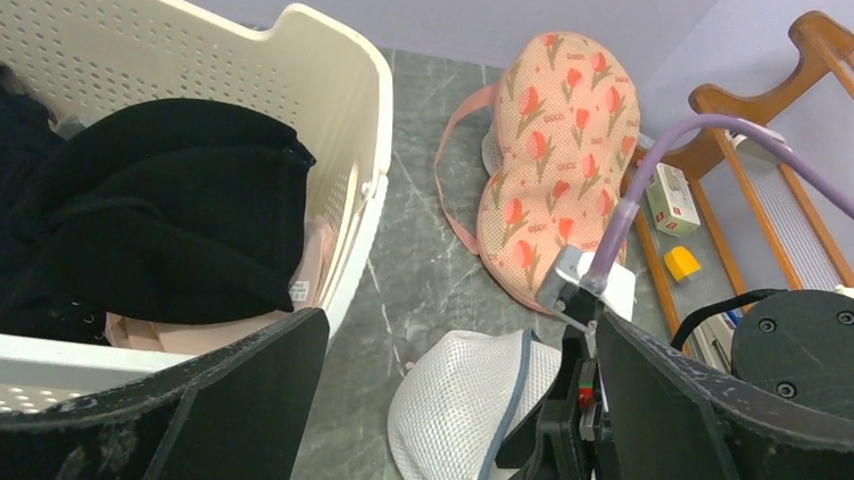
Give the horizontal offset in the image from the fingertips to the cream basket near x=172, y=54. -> 22.2cm to the left
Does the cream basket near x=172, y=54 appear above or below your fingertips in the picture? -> above
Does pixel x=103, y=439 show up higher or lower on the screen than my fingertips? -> lower
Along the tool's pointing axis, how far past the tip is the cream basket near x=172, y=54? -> 25.8cm
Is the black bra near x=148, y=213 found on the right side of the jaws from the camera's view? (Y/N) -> N
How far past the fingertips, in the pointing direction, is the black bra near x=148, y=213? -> 10.8cm
